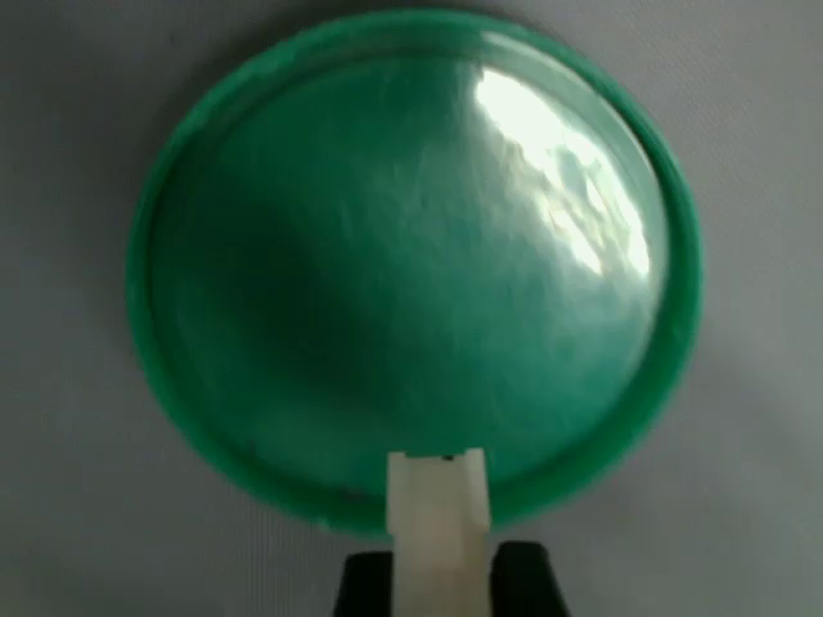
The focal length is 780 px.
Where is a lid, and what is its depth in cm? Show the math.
Location: (412, 257)
Edge pixels: (126, 289), (699, 251)
Size in the image = √((699 − 126)² + (289 − 251)²) = 574 px
Real size ≈ 8.9 cm
Distance = focal length × real size ÷ size in the image = 780 × 8.9 ÷ 574 = 12.1 cm
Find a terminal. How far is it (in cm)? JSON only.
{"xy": [439, 527], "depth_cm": 10.4}
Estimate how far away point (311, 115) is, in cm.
11.4
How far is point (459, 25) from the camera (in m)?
0.107
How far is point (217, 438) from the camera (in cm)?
13.5
